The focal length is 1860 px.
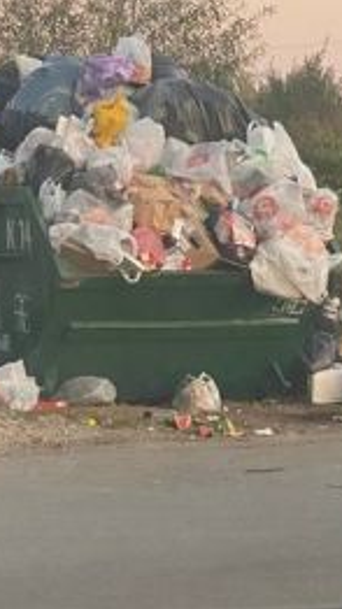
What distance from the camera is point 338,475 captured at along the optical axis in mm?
9366

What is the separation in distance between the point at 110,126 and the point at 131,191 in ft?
1.93

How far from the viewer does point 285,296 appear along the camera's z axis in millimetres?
12253

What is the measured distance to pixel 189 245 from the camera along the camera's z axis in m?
12.3

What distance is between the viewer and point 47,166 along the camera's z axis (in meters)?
12.3

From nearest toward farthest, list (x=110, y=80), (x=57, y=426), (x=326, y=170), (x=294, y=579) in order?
(x=294, y=579)
(x=57, y=426)
(x=110, y=80)
(x=326, y=170)

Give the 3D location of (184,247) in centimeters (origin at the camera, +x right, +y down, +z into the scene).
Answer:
(9, -37, 1221)

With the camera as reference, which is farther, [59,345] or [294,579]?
[59,345]

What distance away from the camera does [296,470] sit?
31.2 ft

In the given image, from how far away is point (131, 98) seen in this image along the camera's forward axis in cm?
1300

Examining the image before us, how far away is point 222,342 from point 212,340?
0.23 ft

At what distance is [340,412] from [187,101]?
254 centimetres

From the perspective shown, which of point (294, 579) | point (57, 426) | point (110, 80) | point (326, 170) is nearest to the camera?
point (294, 579)

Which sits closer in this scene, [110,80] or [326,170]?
[110,80]

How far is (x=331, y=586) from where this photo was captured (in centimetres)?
565

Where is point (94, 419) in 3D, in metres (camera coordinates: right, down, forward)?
(-0.47, 0.70, 11.37)

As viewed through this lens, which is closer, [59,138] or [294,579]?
[294,579]

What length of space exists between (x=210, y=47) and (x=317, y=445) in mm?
13371

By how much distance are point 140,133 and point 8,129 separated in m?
1.12

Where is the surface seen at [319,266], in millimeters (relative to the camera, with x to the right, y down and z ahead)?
(988, -255, 12334)

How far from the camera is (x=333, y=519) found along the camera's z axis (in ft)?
25.9

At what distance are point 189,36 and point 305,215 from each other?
35.3 feet

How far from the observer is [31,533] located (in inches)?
296
